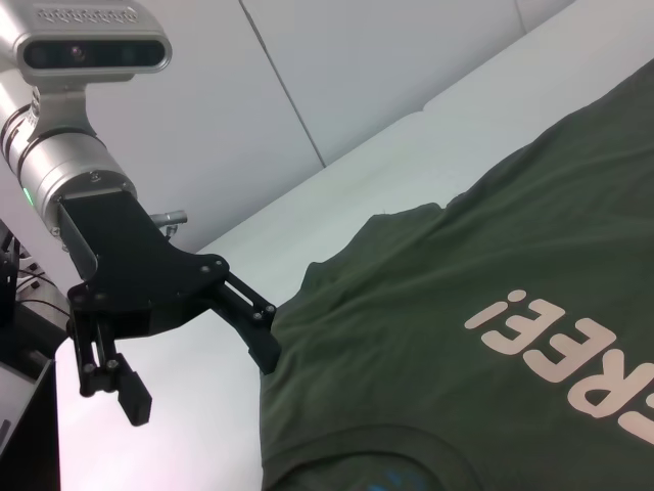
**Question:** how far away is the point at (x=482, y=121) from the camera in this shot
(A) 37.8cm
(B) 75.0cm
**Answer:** (B)

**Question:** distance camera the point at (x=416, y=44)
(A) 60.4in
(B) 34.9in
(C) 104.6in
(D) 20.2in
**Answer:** (B)

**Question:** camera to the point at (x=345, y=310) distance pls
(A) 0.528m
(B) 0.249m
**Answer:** (A)

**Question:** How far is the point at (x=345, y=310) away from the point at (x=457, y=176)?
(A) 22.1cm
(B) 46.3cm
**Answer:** (A)

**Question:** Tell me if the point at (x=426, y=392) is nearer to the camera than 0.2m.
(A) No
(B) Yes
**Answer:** (A)

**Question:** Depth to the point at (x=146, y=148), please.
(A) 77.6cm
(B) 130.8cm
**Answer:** (A)

